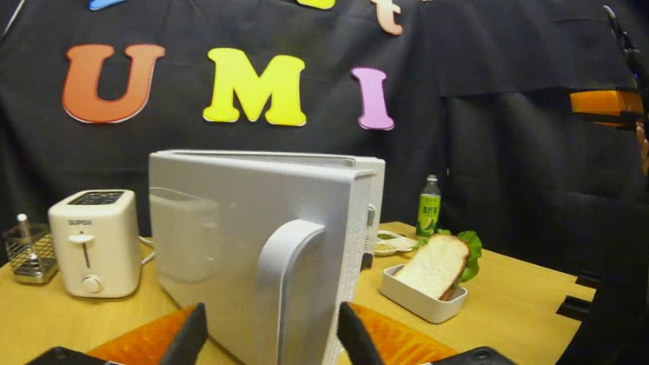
Between the white dish located at 423,306 and the white toaster located at 95,241, how far is it?
A. 11.8 cm
B. 23.8 cm
C. 96.1 cm
D. 47.8 cm
=> D. 47.8 cm
For this image, determine the depth of the white toaster located at 95,241.
A. 14.2 cm
B. 27.3 cm
C. 7.4 cm
D. 52.2 cm
=> B. 27.3 cm
Judging from the image, how far is the point at 136,361 from the point at 215,319?
A. 2.8 cm
B. 10.1 cm
C. 5.3 cm
D. 19.2 cm
=> D. 19.2 cm
How far from the camera would you say the white dish located at 423,306 is?
A. 64.8 cm
B. 19.2 cm
C. 10.5 cm
D. 35.3 cm
=> D. 35.3 cm
For the point at 168,124 and the point at 136,361, which is farther from the camera?
A. the point at 136,361
B. the point at 168,124
=> B. the point at 168,124
